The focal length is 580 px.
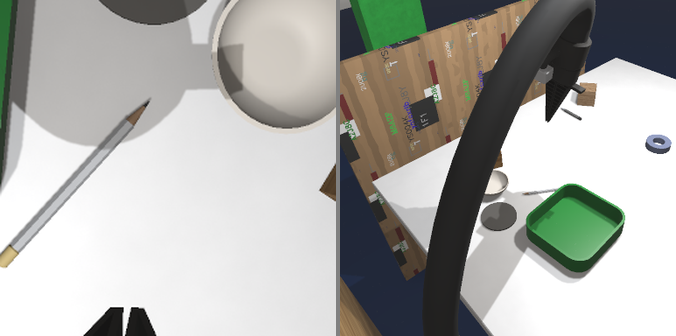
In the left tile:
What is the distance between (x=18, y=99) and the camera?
1.055 ft

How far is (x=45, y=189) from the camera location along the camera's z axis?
1.083ft

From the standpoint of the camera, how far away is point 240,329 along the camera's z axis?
363 mm

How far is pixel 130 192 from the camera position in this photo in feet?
1.115

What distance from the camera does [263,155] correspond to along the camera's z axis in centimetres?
35.4

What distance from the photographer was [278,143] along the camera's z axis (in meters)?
0.355
